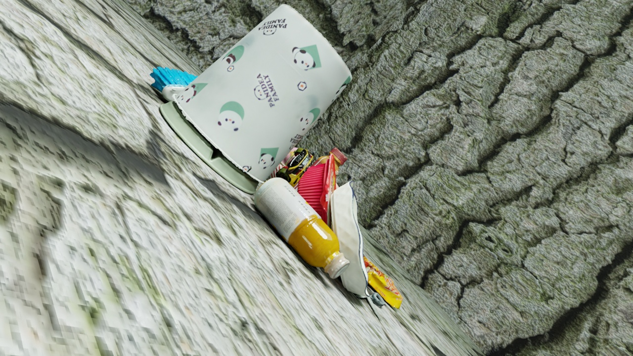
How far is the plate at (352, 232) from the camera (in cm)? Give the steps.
Opposite edges: (344, 183), (362, 298)
Physical size: about 20.9 cm
Apparent size = sqrt((362 - 344)^2 + (298 - 183)^2) = 116 px
Focal length: about 450 px
Distance from the camera = focal length * physical size / apparent size = 450 * 20.9 / 116 = 81.1 cm
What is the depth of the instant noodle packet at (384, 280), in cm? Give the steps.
Opposite edges: (363, 261), (402, 300)
Physical size: about 13.3 cm
Apparent size = sqrt((402 - 363)^2 + (300 - 261)^2) = 55 px
Distance from the camera = focal length * physical size / apparent size = 450 * 13.3 / 55 = 108.8 cm
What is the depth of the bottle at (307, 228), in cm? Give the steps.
Opposite edges: (261, 183), (342, 273)
Physical size: about 19.4 cm
Apparent size = sqrt((342 - 261)^2 + (273 - 183)^2) = 121 px
Distance from the camera = focal length * physical size / apparent size = 450 * 19.4 / 121 = 72.1 cm
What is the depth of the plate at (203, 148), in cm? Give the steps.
Opposite edges: (160, 105), (253, 193)
Physical size: about 23.4 cm
Apparent size = sqrt((253 - 160)^2 + (193 - 105)^2) = 128 px
Distance from the camera = focal length * physical size / apparent size = 450 * 23.4 / 128 = 82.3 cm
